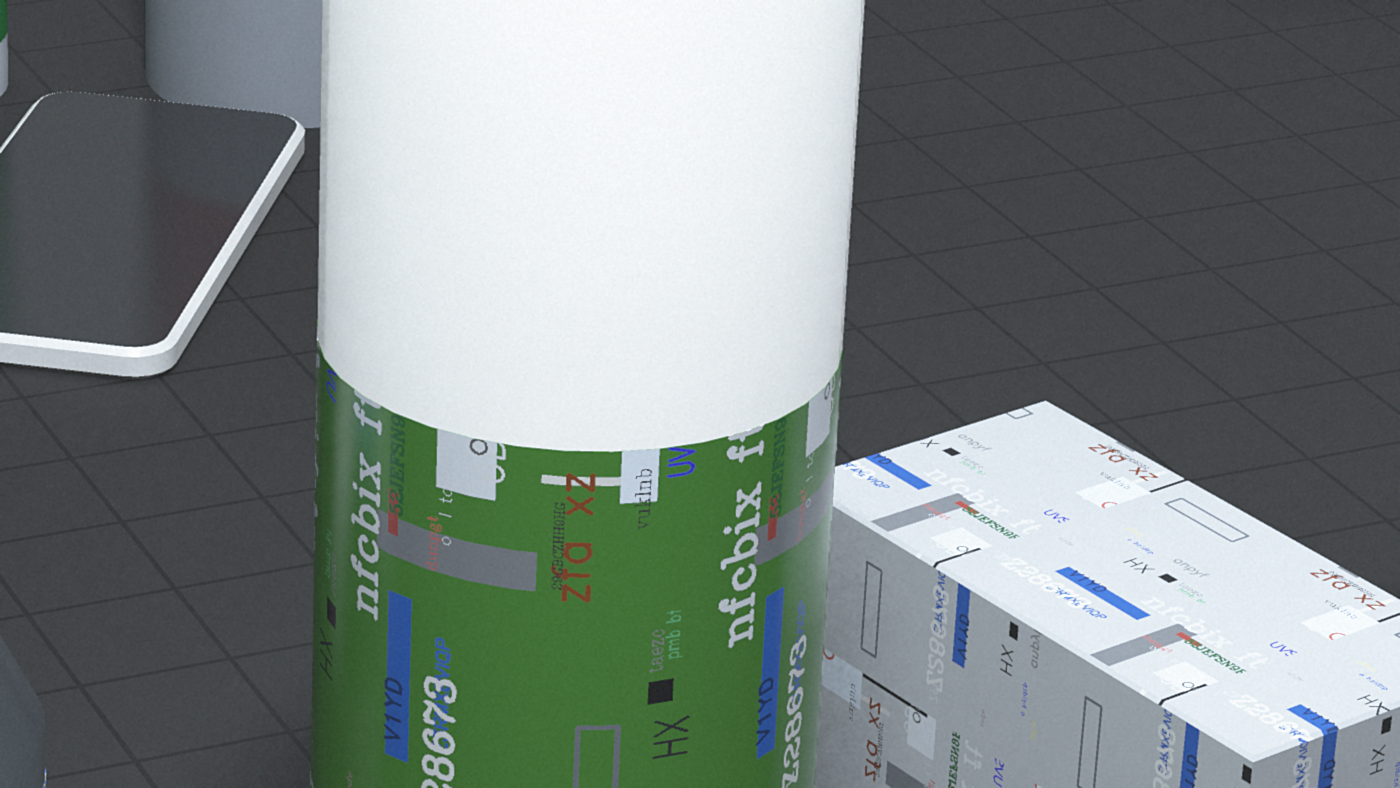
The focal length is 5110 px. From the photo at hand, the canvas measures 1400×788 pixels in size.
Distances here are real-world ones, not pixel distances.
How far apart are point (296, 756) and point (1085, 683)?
182 millimetres

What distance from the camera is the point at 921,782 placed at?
0.98 metres

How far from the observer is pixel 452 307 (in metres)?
0.81

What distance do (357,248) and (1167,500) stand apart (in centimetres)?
22.9

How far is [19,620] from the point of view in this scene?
1.08m

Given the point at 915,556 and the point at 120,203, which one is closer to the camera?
the point at 915,556

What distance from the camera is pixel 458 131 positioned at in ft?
2.62

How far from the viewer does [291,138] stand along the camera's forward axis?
4.258ft

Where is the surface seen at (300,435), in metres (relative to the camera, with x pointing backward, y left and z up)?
(-1.164, 0.091, -0.009)

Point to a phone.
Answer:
(127, 225)

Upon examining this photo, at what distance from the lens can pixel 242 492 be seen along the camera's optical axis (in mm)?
1137

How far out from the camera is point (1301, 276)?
1.27 meters

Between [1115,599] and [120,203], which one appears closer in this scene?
[1115,599]

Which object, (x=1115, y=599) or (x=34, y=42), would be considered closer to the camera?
(x=1115, y=599)

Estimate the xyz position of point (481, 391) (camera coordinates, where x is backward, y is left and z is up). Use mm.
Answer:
(-815, 35, 0)

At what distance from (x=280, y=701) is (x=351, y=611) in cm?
20.6

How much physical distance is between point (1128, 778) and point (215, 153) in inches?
16.81

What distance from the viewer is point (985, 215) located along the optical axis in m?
1.29
